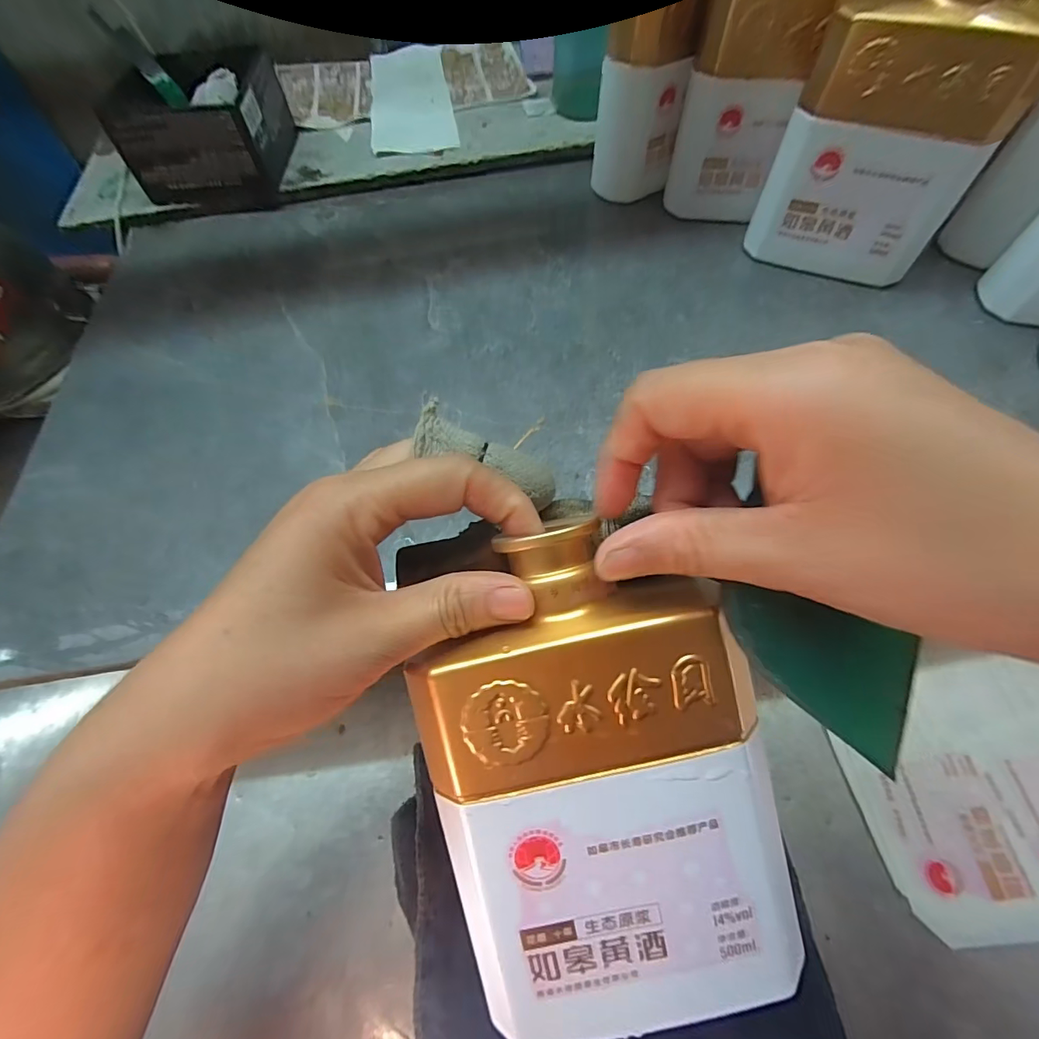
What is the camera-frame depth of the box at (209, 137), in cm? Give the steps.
Edges: (101, 127), (297, 127)
True size parallel to the image plane ≈ 16.7 cm
Size in the image = 297 − 101 = 196 px
Focal length ≈ 470 px
Distance from the camera = focal length × true size ÷ size in the image = 470 × 16.7 ÷ 196 = 40.0 cm
